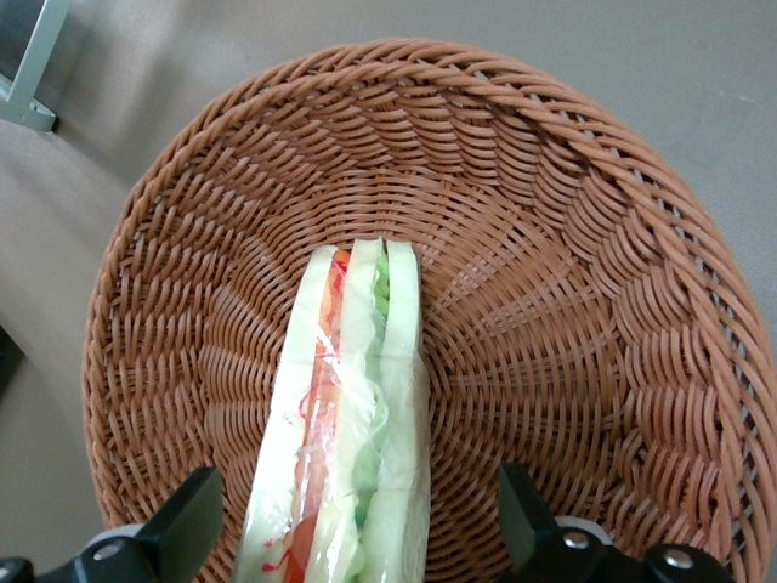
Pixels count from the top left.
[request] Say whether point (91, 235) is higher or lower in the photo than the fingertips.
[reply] Higher
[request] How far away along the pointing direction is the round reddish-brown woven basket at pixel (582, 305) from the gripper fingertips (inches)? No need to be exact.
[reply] About 2 inches
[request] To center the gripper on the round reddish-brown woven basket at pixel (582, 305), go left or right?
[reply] Right
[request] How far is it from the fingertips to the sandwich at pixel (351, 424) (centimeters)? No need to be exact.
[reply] About 2 centimeters
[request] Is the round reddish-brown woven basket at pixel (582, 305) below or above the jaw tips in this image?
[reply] Above
